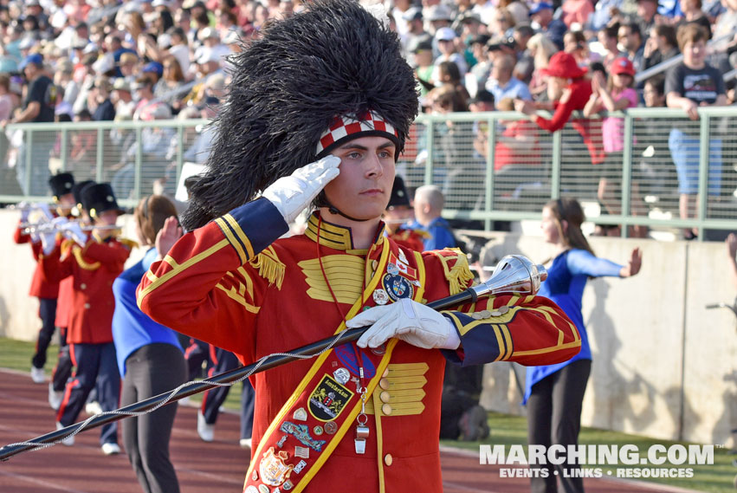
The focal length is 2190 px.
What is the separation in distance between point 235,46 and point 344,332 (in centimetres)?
181

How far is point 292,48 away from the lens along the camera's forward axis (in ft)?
20.4

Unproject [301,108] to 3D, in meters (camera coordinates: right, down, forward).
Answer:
(-0.19, -0.38, 6.08)

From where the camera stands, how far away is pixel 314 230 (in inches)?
247

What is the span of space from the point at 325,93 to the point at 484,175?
43.3ft

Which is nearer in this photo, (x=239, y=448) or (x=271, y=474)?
(x=271, y=474)

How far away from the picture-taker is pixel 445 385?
16844 mm

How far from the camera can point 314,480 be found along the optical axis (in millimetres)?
5762

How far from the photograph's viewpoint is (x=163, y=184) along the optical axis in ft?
76.3

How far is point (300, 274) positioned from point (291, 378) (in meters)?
0.32

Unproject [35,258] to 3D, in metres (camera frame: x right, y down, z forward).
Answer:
(-3.03, 0.11, 19.92)

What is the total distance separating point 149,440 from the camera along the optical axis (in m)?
10.5

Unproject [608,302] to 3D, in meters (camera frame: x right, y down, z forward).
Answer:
(1.92, 0.45, 17.47)

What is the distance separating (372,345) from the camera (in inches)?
225

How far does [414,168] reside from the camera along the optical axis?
20.3 meters

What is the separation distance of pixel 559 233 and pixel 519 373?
5980 millimetres

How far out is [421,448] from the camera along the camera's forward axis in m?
5.95

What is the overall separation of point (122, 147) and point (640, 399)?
10114 mm

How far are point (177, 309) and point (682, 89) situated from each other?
11.9 metres

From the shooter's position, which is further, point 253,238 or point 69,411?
point 69,411

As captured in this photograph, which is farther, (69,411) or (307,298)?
(69,411)
